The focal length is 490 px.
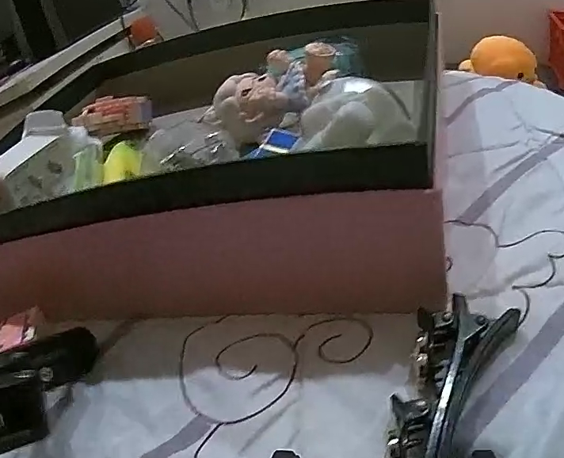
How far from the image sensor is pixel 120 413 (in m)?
0.15

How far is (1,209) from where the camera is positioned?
227mm

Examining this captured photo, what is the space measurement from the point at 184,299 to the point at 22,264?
0.252 ft

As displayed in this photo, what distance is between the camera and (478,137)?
0.752 ft

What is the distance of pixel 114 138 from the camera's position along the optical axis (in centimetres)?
32.9

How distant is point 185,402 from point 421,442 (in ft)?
0.25

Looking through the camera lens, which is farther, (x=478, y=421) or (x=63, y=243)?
(x=63, y=243)

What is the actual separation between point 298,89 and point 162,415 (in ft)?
0.54

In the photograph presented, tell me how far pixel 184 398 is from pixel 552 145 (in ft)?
0.65

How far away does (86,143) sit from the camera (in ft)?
0.84

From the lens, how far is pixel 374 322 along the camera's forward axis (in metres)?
0.15

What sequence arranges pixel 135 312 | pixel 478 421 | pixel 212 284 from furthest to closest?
pixel 135 312
pixel 212 284
pixel 478 421

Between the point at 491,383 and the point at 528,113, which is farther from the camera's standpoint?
the point at 528,113

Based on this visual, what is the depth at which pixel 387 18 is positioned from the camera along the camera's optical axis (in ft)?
1.00

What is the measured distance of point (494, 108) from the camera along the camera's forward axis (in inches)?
9.96

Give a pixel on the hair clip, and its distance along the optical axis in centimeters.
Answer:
(436,425), 10.5 centimeters

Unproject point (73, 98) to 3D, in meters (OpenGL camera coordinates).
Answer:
(-0.171, 0.112, -0.363)

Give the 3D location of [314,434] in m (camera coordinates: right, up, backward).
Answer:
(0.008, -0.055, -0.124)
